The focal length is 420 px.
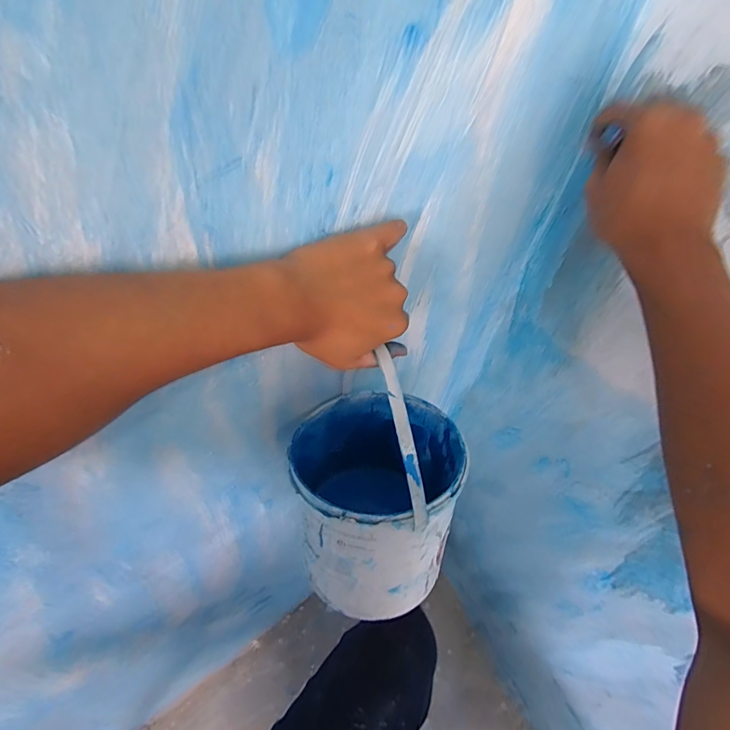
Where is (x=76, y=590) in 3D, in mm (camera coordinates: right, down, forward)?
(-277, 217, 400)

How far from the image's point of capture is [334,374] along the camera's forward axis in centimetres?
45.5

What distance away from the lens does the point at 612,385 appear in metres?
0.506

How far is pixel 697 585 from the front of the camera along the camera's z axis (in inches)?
9.62

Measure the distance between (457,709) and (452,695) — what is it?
0.081 feet

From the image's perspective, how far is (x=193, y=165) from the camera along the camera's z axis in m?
0.230

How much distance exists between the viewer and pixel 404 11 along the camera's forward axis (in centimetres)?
24.7

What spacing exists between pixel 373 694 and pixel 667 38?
74.9 centimetres

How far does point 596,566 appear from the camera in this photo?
0.601 meters

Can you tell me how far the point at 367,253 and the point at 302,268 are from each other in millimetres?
55

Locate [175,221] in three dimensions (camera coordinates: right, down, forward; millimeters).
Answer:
(-110, -84, 243)

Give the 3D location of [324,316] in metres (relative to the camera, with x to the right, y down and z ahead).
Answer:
(-0.029, -0.035, 0.299)

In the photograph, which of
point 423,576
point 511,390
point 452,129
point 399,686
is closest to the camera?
point 452,129

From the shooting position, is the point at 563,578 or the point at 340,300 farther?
the point at 563,578

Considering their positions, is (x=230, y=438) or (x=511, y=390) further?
(x=511, y=390)

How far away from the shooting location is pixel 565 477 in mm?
608

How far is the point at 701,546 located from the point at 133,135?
377mm

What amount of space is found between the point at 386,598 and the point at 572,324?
0.394 m

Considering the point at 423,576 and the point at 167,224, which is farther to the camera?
the point at 423,576

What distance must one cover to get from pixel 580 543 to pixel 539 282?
1.285 ft

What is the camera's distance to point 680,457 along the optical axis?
257 millimetres

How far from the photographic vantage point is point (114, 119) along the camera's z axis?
0.195 meters

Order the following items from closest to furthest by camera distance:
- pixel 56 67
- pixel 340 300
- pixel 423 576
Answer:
pixel 56 67 < pixel 340 300 < pixel 423 576
